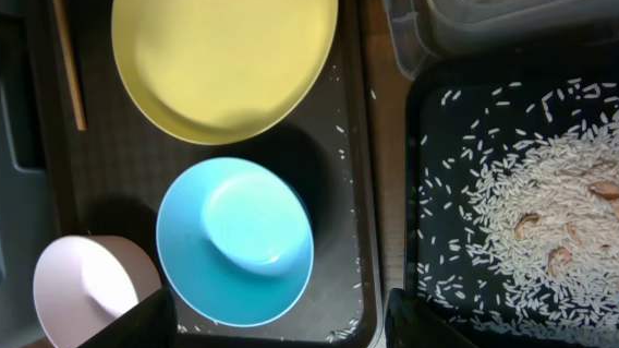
Query: If I flick the black tray near (444, 147) sideways toward whichever left-or-right border of the image is farthest, does it go left or right?
A) right B) left
Result: B
Query: To centre the black tray near (444, 147) by trimming the frame, which side should I trim, right or left?
A) left B) right
Result: A
